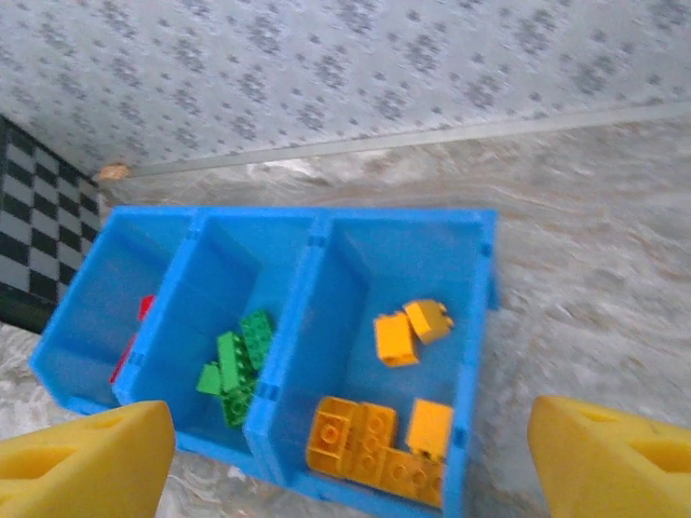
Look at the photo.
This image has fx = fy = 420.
1. How much distance separates the camera from pixel 381,441 (meters)? A rough figure will do.
roughly 0.37 meters
2. Find the depth of pixel 509,457. (Unit: meters) A rough figure will do.
roughly 0.35 meters
3. What depth would a depth sensor at the camera report for pixel 567,267 (meters)? A rough figure will do.
roughly 0.40 meters
4. Under 0.91 meters from the camera, pixel 112,299? (Y/N)
Y
5. Do you think pixel 124,318 or pixel 550,444 is closer to the camera?
pixel 550,444
